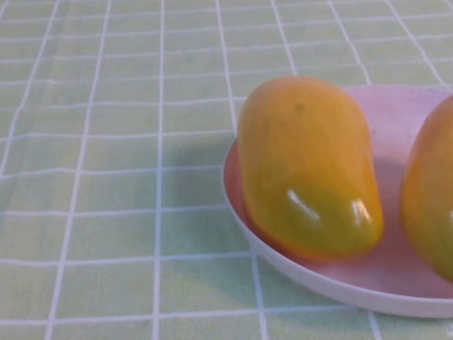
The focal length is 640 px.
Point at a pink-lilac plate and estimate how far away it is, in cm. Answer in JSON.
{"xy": [355, 294], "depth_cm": 27.4}
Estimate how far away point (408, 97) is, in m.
0.390
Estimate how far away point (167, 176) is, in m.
0.374
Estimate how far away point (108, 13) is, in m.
0.564
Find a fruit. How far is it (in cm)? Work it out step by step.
Pixel: (307, 166)
Endpoints: (242, 178), (372, 158)
Apparent span = √((372 - 242)² + (178 - 158)²) = 132 px
Actual span ≈ 6.0 cm
Depth = focal length × actual span / apparent span = 640 × 6.0 / 132 = 29.1 cm
